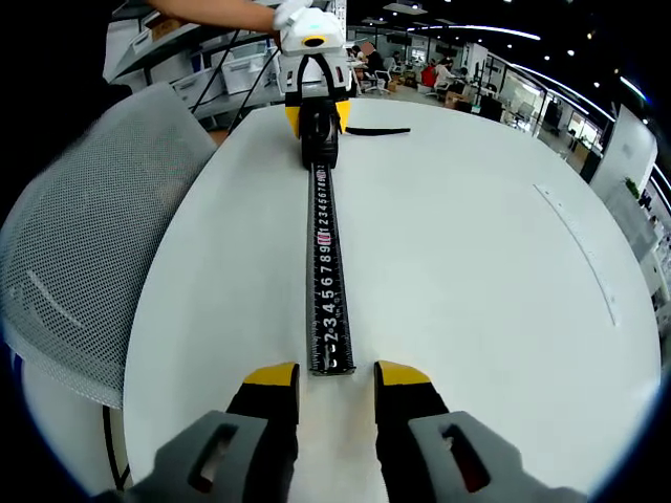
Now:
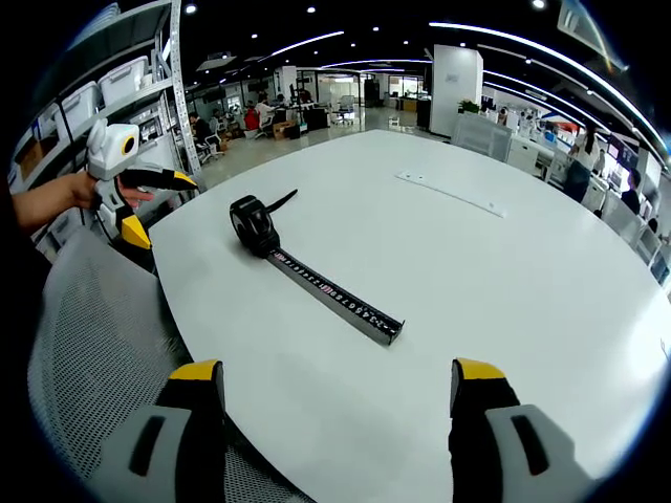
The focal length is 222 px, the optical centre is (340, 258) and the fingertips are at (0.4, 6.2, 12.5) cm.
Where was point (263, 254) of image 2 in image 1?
[308, 164]
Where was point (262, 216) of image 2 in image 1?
[322, 118]
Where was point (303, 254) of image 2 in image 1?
[350, 187]
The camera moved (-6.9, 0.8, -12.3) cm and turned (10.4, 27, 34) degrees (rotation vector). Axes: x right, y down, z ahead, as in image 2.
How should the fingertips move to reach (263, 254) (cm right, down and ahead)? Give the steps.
In image 1: (308, 164)
Lens distortion: small
Without the rotation = (308, 164) rotated by (-10.4, -27, -34) degrees = (145, 264)
Disparity in x = 145 − 263 = -118 px
Pixels from centre = 145 − 340 = -195 px
Depth = (focal length × move right − pixels from centre × move ahead) / disparity = (222 × (-6.9) − (-195) × (-12.3)) / (-118) = (-1531.8 − 2398.5) / (-118) = -3930.3 / (-118) = 33.3 cm
Right of the camera ≈ -12.0 cm
Down from the camera ≈ -0.7 cm
Offset = (right, down, depth) − fingertips = (-12.0, -0.7, 33.3) − (0.4, 6.2, 12.5) = (-12.4, -6.9, 20.8) cm
Between the fingers? no
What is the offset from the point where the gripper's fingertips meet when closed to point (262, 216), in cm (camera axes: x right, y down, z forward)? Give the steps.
In image 1: (322, 118)
Lens distortion: noticeable, but triangulation still works here
Without the rotation = (322, 118) rotated by (-10.4, -27, -34) degrees = (134, 212)
Disparity in x = 134 − 262 = -128 px
Pixels from centre = 134 − 340 = -206 px
Depth = (focal length × move right − pixels from centre × move ahead) / disparity = (222 × (-6.9) − (-206) × (-12.3)) / (-128) = (-1531.8 − 2533.8) / (-128) = -4065.6 / (-128) = 31.8 cm
Right of the camera ≈ -11.8 cm
Down from the camera ≈ -6.4 cm
Offset = (right, down, depth) − fingertips = (-11.8, -6.4, 31.8) − (0.4, 6.2, 12.5) = (-12.2, -12.6, 19.3) cm
Between the fingers? no
